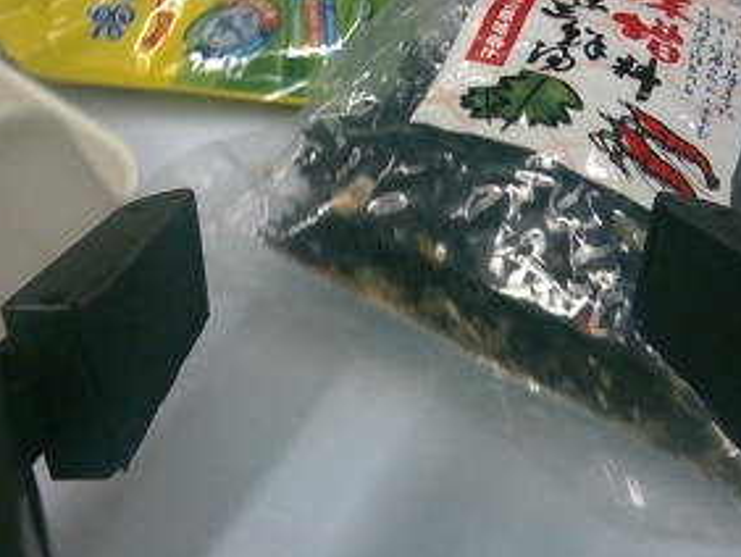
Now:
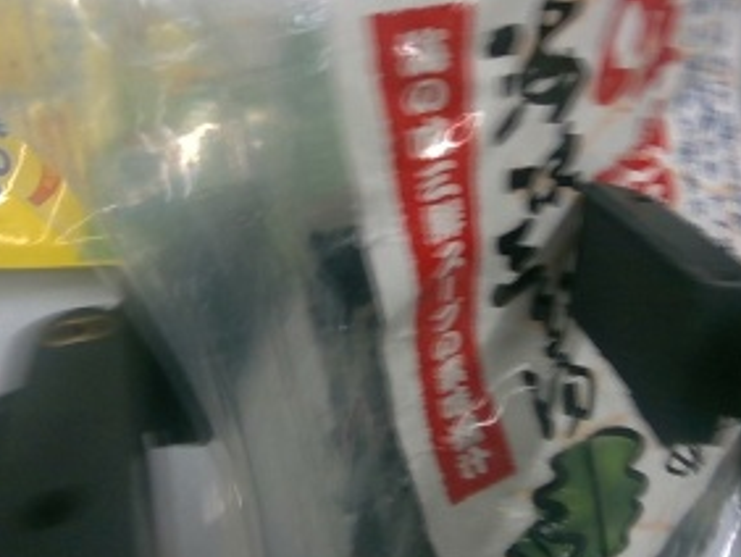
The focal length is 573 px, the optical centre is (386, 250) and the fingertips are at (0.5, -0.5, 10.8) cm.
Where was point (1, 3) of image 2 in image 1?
out of view
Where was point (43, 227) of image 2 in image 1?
[144, 62]
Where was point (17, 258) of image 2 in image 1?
[122, 81]
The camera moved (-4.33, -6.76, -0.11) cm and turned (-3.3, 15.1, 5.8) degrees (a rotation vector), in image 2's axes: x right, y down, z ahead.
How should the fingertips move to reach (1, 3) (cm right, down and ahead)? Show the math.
In image 1: out of view, so can't triangulate
Estimated depth ~ 24.3 cm
Right of the camera ~ -16.6 cm
Down from the camera ~ -10.6 cm
From the fingertips = (right, down, depth) - fingertips = (-16.6, -10.6, 24.3) - (0.5, -0.5, 10.8) = (-17.1, -10.1, 13.5) cm
Between the fingers? no
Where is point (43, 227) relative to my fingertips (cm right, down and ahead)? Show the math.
In image 1: (144, 62)
Lens distortion: small
With the camera's turn undone = (144, 62) rotated by (3.3, -15.1, -5.8) degrees = (-95, 27)
Shift in y = 27 - 227 = -200 px
Pixels from centre = 27 - 250 = -223 px
Depth = (focal length * move down - pixels from centre * move ahead) / shift = (573 * (-6.76) - (-223) * (-0.11)) / (-200) = (-3873.48 - 24.53) / (-200) = -3898.01 / (-200) = 19.5 cm
Right of the camera = (x - centre x) * depth / focal length = (43 - 386) * 19.5 / 573 = -11.7 cm
Down from the camera = (y - centre y) * depth / focal length = (227 - 250) * 19.5 / 573 = -0.8 cm
From the fingertips = (right, down, depth) - fingertips = (-11.7, -0.8, 19.5) - (0.5, -0.5, 10.8) = (-12.2, -0.3, 8.7) cm
Between the fingers? no
